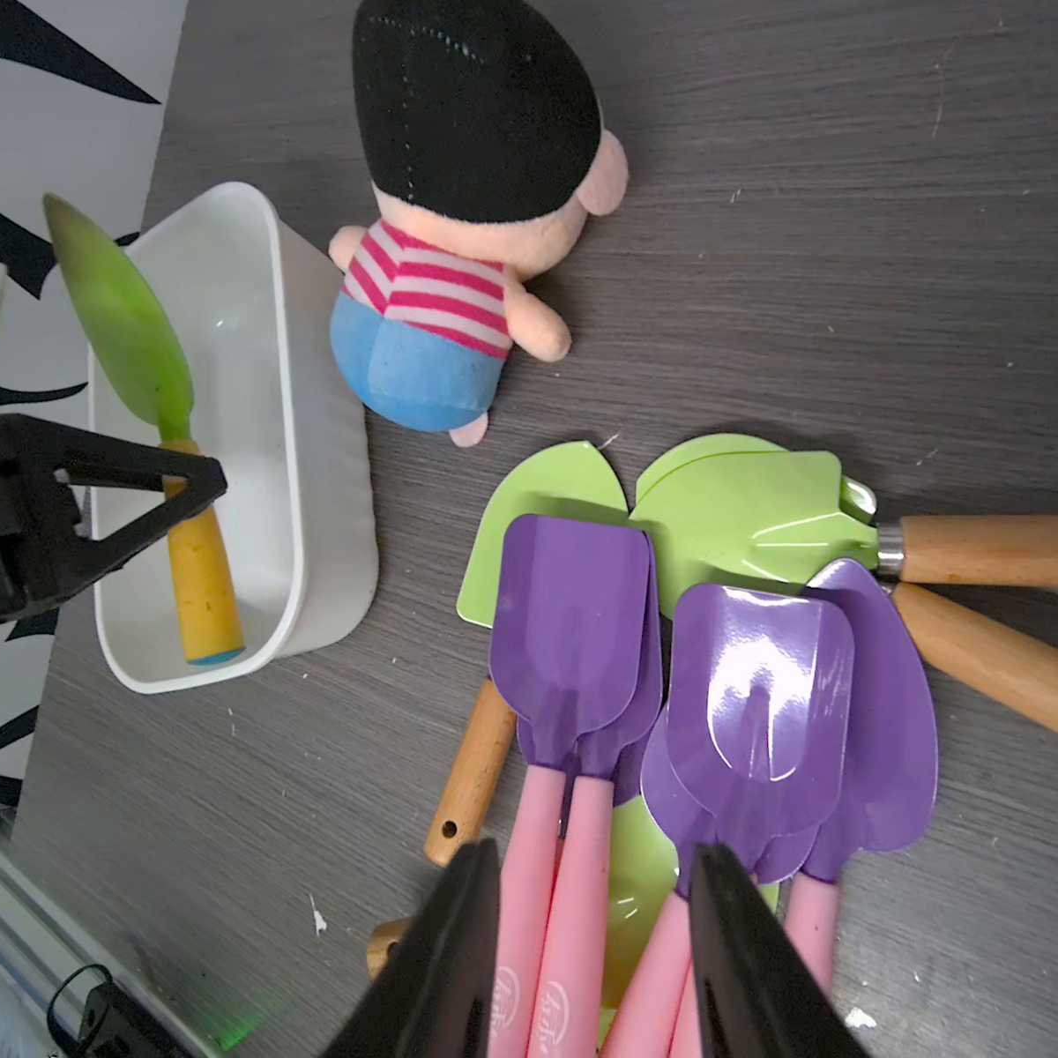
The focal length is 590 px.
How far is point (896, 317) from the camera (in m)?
0.24
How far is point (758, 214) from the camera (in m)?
0.27
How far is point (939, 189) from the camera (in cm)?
23.8
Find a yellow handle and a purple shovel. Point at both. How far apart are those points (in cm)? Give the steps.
Yellow handle: at (208, 614), depth: about 27.3 cm
Purple shovel: at (567, 644), depth: about 26.4 cm
Offset across the image: about 16.6 cm
Depth offset = 27.3 - 26.4 = 0.9 cm
Distance = sqrt(offset across the image^2 + depth offset^2) = sqrt(16.6^2 + 0.9^2) = 16.6 cm
